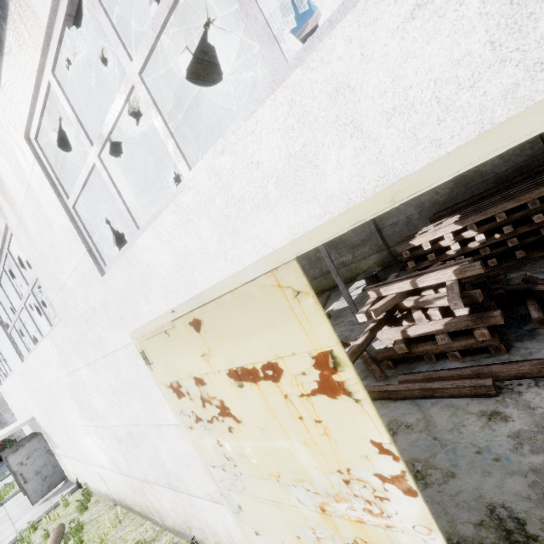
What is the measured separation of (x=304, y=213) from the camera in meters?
1.77

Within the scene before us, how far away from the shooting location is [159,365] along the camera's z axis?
3492 millimetres

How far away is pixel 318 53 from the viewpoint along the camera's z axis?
1438mm

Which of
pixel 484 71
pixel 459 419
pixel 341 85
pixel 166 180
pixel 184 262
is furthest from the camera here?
pixel 166 180

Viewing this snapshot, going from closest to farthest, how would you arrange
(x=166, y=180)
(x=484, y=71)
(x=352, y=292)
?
(x=484, y=71)
(x=166, y=180)
(x=352, y=292)

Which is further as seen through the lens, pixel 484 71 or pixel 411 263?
pixel 411 263

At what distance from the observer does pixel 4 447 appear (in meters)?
22.5

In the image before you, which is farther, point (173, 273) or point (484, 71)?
point (173, 273)

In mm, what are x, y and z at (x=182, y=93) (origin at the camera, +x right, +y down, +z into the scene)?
(-2034, -4057, 6168)

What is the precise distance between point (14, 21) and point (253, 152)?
3.30 meters

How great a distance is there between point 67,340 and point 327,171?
6.05 m

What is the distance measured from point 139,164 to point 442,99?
630 cm

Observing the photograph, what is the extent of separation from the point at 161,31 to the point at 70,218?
8.89 feet

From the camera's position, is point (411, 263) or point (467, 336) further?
point (411, 263)

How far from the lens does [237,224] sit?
2.10 m

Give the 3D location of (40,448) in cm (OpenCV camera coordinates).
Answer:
(-939, 715, 1102)

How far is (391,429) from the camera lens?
5219mm

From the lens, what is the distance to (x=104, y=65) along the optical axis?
14.6 ft

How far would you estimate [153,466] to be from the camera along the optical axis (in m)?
4.98

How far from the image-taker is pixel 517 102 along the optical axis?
111 cm

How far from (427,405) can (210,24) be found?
8214 mm

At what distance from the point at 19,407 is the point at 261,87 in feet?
54.3

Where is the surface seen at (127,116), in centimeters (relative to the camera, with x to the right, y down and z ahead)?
(-312, -334, 586)
